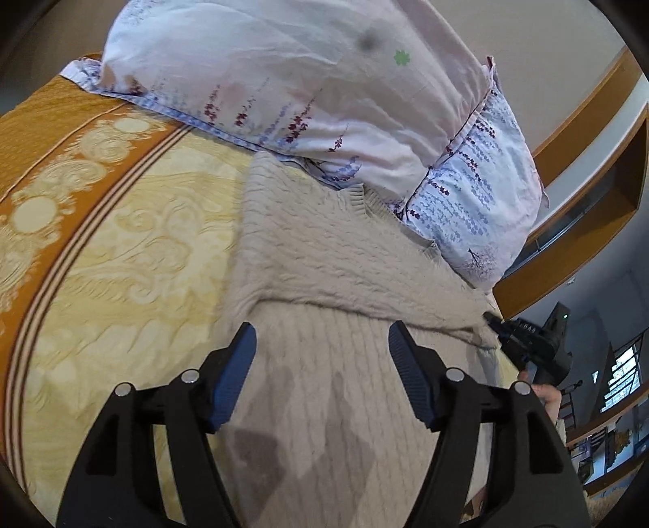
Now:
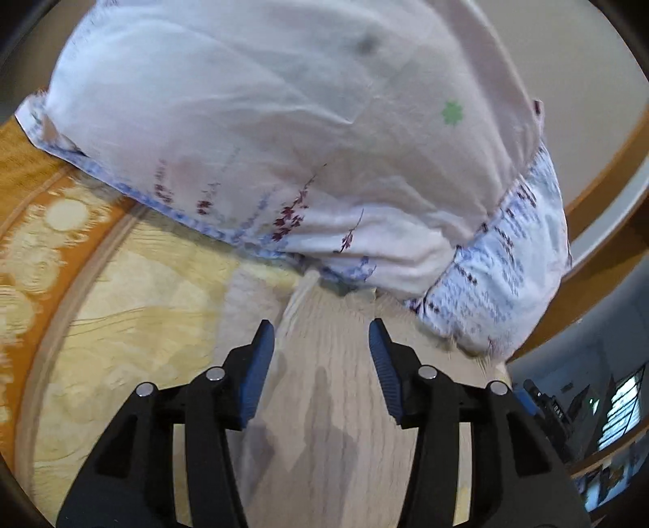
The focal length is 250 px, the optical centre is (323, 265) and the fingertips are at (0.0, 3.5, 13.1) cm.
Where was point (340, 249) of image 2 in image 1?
[333, 148]
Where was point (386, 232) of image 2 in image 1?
[366, 138]
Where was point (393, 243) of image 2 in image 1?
[372, 147]
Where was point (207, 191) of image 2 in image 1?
[245, 106]
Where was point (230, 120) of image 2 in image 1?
[264, 61]
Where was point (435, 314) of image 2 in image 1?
[416, 219]
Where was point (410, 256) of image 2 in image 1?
[386, 158]
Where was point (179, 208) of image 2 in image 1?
[220, 123]
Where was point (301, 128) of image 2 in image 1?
[307, 67]
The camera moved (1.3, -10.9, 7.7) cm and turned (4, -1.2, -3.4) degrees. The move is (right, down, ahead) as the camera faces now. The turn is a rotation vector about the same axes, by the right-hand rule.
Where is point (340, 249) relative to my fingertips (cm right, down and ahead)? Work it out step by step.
Match in image 1: (333, 148)
Lens distortion: too large to triangulate
Estimated depth: about 21.8 cm
Right of the camera = (x - centre x) * depth / focal length = (340 - 323) * 21.8 / 250 = 1.5 cm
Down from the camera = (y - centre y) * depth / focal length = (249 - 265) * 21.8 / 250 = -1.4 cm
From the fingertips = (right, down, depth) - fingertips = (1.5, -1.4, 21.8) - (0.0, 3.5, 13.1) = (1.5, -4.9, 8.7) cm
Is that point where the fingertips would close? no
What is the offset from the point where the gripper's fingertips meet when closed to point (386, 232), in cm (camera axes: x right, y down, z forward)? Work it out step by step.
Match in image 1: (366, 138)
Lens distortion: too large to triangulate
Estimated depth: about 22.6 cm
Right of the camera: about 5.8 cm
Down from the camera: about -3.1 cm
From the fingertips = (right, down, depth) - fingertips = (5.8, -3.1, 22.6) - (0.0, 3.5, 13.1) = (5.8, -6.6, 9.5) cm
Is that point where the fingertips would close? no
